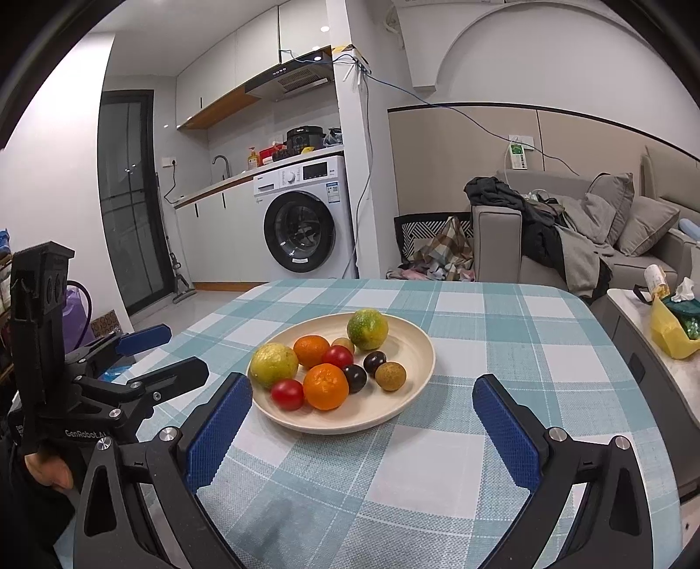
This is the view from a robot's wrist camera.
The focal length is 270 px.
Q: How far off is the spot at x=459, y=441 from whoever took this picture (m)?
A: It's 0.186 meters away.
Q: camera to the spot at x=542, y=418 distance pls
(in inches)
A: Looks like 7.4 inches.
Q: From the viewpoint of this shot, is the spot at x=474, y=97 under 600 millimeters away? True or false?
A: False
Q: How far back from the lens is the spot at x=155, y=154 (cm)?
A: About 166.0 centimeters from the camera.
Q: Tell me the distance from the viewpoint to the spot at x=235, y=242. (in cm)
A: Roughly 187.3 centimeters.
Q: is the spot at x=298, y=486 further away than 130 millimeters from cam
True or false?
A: True
